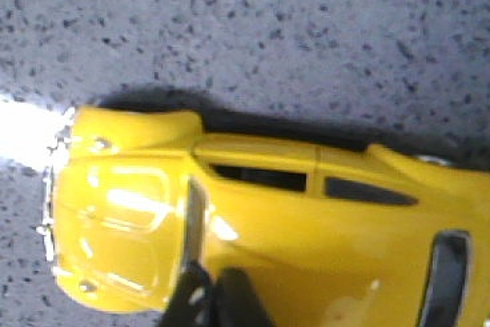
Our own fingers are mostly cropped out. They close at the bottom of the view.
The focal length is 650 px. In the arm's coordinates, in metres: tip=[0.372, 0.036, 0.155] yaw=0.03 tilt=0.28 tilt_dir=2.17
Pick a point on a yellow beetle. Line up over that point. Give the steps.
Yellow beetle: at (293, 252)
Where the gripper would land: (248, 244)
Gap right in the image ≈ 0.012 m
Gap up in the image ≈ 0.010 m
Image right, in the arm's axes = (cos(yaw), sin(yaw)) = (cos(0.03), sin(0.03)) = (1.000, 0.030)
Image up, in the arm's axes = (-sin(yaw), cos(yaw)) = (-0.030, 1.000)
Move = gap right × image right + gap up × image up = 0.012 × (1.000, 0.030) + 0.010 × (-0.030, 1.000) = (0.012, 0.010) m
Target = tip + move = (0.372, 0.036) + (0.012, 0.010) = (0.384, 0.046) m
Length of the move = √(0.012² + 0.010²) = 0.016 m
Lined up already (within 0.02 m)? 0.016 < 0.02, so yes
